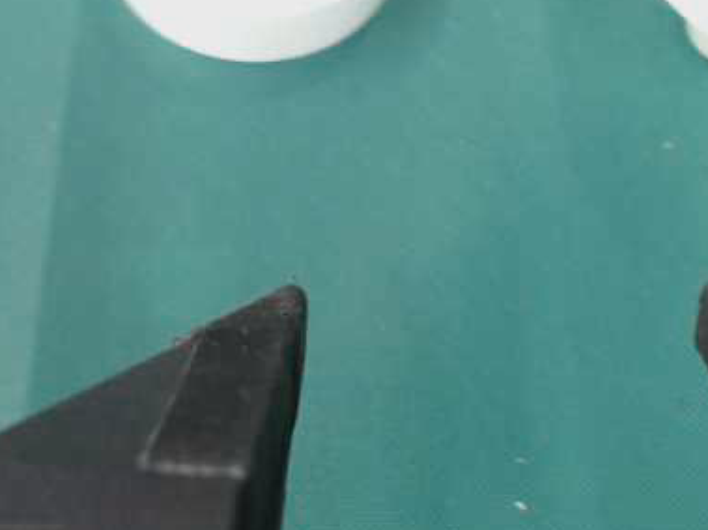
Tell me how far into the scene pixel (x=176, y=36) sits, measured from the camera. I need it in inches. Approx. 11.8in
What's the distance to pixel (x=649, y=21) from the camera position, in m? Approx. 0.315m
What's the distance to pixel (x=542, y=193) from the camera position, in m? Approx. 0.291m
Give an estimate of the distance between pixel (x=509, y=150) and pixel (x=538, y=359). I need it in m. Approx. 0.054m
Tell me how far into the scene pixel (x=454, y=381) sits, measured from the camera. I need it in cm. Approx. 26.9cm
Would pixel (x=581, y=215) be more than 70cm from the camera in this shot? No
